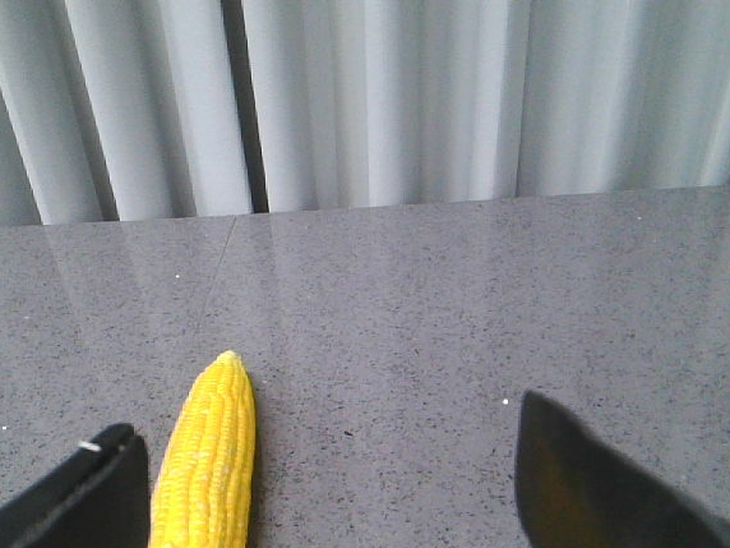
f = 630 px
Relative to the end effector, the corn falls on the left.
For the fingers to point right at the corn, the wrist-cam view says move down.
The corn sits 29.9 cm from the camera.
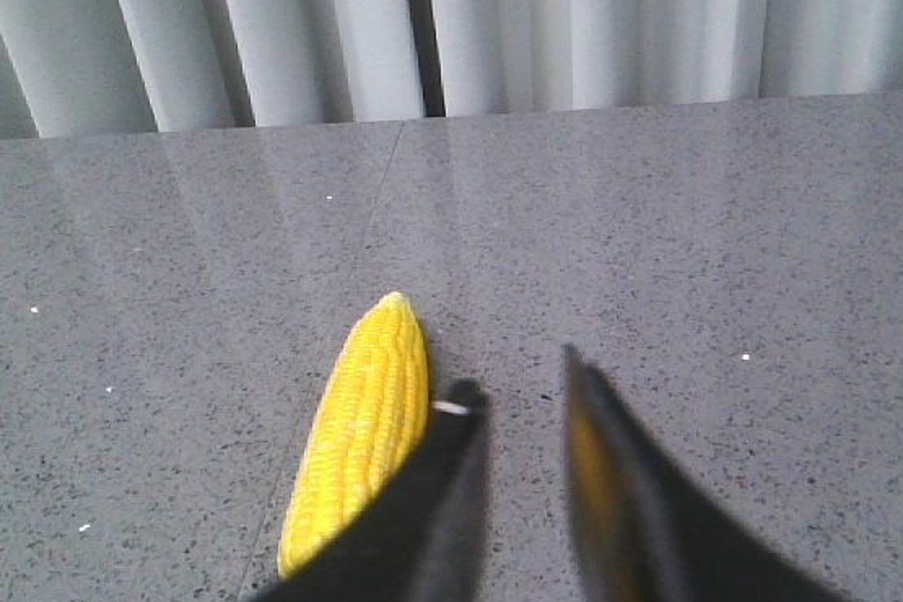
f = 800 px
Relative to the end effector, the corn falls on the left.
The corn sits 32.6 cm from the camera.
